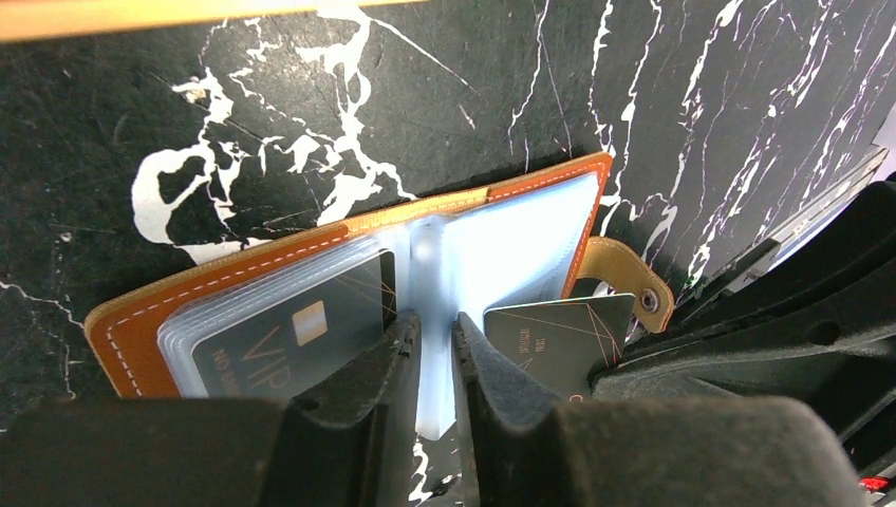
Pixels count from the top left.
To line the gripper up with the card holder located at x=137, y=327, it needs to move 6.0 centimetres to the left.
